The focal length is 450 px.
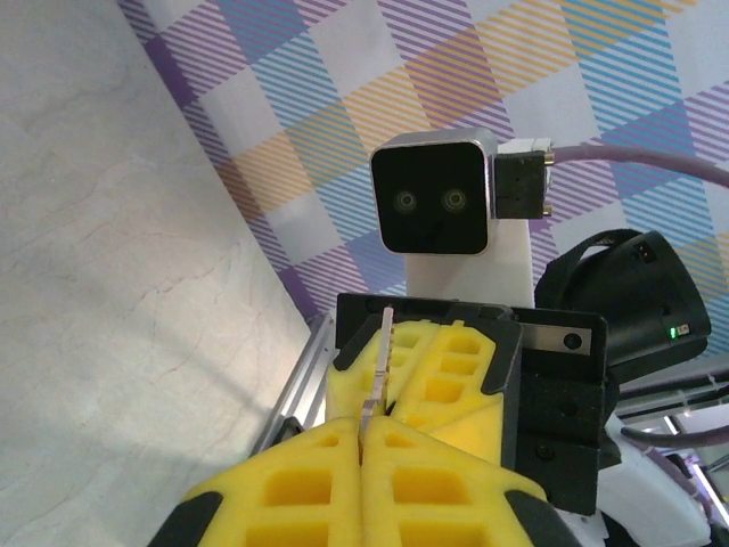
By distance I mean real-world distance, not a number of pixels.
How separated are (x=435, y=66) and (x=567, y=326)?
18.03 inches

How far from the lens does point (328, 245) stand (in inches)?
25.63

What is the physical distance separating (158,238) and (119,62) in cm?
19.8

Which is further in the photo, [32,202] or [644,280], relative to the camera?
[32,202]

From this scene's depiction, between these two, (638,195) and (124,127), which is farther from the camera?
(638,195)

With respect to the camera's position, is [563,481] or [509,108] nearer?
[563,481]

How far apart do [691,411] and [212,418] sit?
0.636m

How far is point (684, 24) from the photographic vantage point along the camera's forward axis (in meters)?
0.469

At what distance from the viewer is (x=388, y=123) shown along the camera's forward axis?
0.567 meters

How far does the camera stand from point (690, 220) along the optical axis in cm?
55.1

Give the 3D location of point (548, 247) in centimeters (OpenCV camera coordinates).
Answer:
(25.5, -3.6, 59.7)

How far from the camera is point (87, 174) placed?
37.2 centimetres

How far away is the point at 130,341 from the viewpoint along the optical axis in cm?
35.4

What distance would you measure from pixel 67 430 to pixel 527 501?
318mm

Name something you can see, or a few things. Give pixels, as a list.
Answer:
- key (383, 356)

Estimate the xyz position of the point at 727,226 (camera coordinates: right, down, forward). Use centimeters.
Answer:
(45.6, -6.0, 54.7)

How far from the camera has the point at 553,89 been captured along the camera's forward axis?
517mm

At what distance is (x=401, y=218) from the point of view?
6.54 inches
